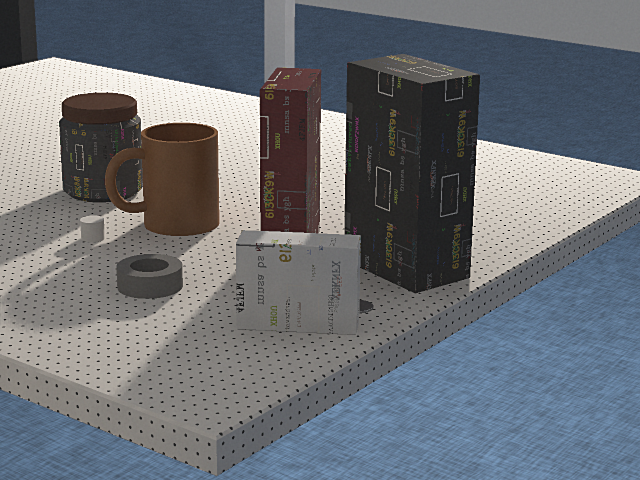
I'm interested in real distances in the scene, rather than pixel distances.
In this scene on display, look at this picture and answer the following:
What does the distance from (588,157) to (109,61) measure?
83.12 inches

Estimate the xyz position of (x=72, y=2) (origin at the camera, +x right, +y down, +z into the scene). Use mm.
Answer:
(-1201, -1153, 6737)

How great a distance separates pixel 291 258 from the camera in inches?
41.25

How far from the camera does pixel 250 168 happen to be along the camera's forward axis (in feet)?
4.85

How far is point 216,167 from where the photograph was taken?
4.198 ft

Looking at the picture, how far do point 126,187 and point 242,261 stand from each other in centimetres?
34.6

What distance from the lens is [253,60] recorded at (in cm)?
554.4

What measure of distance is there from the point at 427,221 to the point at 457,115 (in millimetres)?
89

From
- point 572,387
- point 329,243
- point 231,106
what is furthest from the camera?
point 572,387

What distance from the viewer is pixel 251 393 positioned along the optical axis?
3.173 feet

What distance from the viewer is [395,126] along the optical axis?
1.12 meters

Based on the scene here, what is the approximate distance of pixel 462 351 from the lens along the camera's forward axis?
2.90 meters

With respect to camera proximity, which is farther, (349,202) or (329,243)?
(349,202)

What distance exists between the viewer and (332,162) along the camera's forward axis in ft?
4.93

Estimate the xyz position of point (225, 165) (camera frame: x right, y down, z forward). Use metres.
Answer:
(-0.101, -0.080, 1.488)

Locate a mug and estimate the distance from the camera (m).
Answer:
(173, 179), 1.256 m

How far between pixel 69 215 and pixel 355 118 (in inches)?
12.76

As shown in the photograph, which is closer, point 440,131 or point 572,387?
point 440,131
